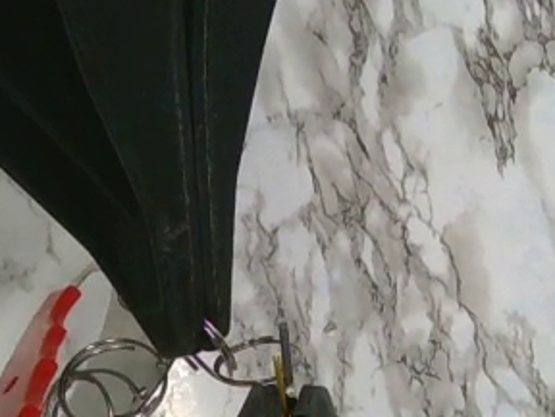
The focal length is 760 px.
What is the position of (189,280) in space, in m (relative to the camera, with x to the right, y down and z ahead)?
(-0.016, 0.014, 0.143)

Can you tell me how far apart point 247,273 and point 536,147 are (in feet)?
0.54

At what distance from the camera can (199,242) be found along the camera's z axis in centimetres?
14.2

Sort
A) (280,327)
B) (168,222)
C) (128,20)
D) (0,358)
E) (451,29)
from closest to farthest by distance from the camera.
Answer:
(128,20) → (168,222) → (0,358) → (280,327) → (451,29)

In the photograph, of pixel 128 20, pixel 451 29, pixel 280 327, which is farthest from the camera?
pixel 451 29

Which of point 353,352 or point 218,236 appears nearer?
point 218,236

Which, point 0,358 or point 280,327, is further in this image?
point 280,327

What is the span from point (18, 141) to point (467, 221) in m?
0.27

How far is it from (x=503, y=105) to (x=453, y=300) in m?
0.10

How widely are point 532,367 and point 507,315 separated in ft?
0.11

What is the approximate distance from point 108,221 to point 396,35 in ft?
0.80

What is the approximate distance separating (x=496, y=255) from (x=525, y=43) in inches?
4.21

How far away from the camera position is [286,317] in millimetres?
349

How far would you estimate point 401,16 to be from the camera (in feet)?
1.19

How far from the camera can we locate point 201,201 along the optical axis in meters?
0.14

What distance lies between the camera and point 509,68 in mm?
382

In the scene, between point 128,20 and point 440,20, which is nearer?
point 128,20

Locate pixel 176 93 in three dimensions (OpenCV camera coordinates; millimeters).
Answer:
(-16, -17, 122)

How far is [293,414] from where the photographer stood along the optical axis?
0.402 ft

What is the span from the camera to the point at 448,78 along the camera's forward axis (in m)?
0.37

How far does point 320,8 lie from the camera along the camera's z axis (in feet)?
1.16

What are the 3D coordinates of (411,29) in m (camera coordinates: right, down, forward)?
(0.063, -0.083, 0.366)

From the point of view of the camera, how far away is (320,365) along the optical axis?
1.164 ft
